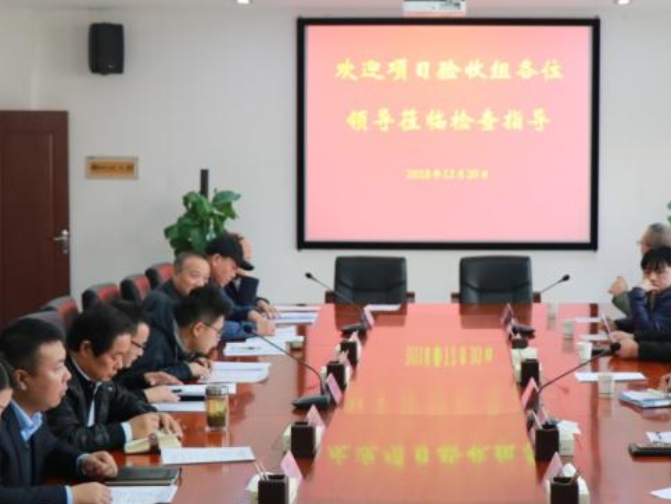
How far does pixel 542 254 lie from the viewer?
1012 centimetres

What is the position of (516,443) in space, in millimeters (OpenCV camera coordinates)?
(574, 608, 3973)

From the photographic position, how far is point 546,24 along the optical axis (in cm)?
993

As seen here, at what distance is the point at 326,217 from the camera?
10257 mm

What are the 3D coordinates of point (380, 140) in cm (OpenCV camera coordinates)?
(37, -90, 1016)

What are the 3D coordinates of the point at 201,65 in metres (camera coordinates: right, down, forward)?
(-1.07, -1.50, 10.26)

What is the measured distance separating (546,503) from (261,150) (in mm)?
7214

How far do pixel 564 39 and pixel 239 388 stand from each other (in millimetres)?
5815

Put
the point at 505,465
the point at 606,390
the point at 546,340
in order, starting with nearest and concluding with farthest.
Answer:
the point at 505,465
the point at 606,390
the point at 546,340

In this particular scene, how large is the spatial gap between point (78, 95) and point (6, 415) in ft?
23.8

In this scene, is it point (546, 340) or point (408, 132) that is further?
point (408, 132)

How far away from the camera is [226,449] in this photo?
12.9ft

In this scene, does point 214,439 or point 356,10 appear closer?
point 214,439

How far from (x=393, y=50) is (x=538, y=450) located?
6.72 m

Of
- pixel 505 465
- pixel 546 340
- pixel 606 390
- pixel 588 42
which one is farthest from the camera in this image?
pixel 588 42

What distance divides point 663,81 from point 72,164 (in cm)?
482

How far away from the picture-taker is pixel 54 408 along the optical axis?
391 cm

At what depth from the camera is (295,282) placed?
10327 millimetres

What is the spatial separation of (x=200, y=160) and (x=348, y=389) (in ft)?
18.5

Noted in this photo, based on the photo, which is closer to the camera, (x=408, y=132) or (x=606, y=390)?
(x=606, y=390)

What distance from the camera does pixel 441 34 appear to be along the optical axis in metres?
10.0

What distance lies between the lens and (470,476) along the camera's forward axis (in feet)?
11.7

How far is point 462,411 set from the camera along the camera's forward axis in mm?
4496
